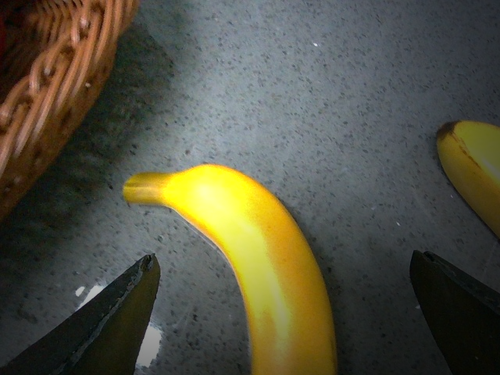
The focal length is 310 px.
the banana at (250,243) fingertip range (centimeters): 3.1
